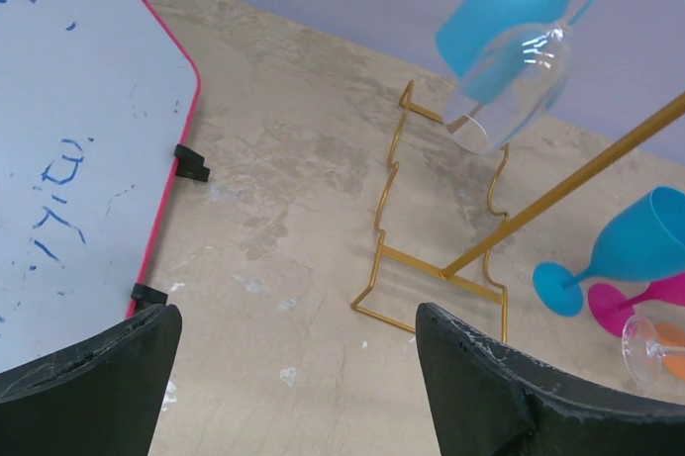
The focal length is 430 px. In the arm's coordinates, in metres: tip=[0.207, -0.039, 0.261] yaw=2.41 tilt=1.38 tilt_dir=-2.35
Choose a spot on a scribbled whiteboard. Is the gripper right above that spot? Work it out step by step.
Scribbled whiteboard: pixel (45, 86)
Spot straight below the gripper: (225, 420)
Offset right in the image ≈ -0.166 m
Offset up in the image ≈ 0.198 m
Image right, in the arm's axes = (cos(yaw), sin(yaw)) = (cos(2.41), sin(2.41)) = (-0.744, 0.668)
Image up, in the arm's axes = (-sin(yaw), cos(yaw)) = (-0.668, -0.744)
Move = offset right × image right + offset up × image up = -0.166 × (-0.744, 0.668) + 0.198 × (-0.668, -0.744) = (-0.009, -0.258) m
New position = tip + move = (0.207, -0.039) + (-0.009, -0.258) = (0.198, -0.297) m
Length of the move = √((-0.009)² + (-0.258)²) = 0.258 m
Lined up (within 0.02 m)? 0.258 ≥ 0.02, so no
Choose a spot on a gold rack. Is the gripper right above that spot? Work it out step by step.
Gold rack: pixel (653, 126)
Spot straight below the gripper: (225, 420)
Offset right in the image ≈ 0.208 m
Offset up in the image ≈ 0.133 m
Image right, in the arm's axes = (cos(yaw), sin(yaw)) = (cos(2.41), sin(2.41)) = (-0.744, 0.668)
Image up, in the arm's axes = (-sin(yaw), cos(yaw)) = (-0.668, -0.744)
Move = offset right × image right + offset up × image up = 0.208 × (-0.744, 0.668) + 0.133 × (-0.668, -0.744) = (-0.244, 0.040) m
New position = tip + move = (0.207, -0.039) + (-0.244, 0.040) = (-0.037, 0.001) m
Length of the move = √((-0.244)² + 0.040²) = 0.247 m
Lined up (within 0.02 m)? 0.247 ≥ 0.02, so no
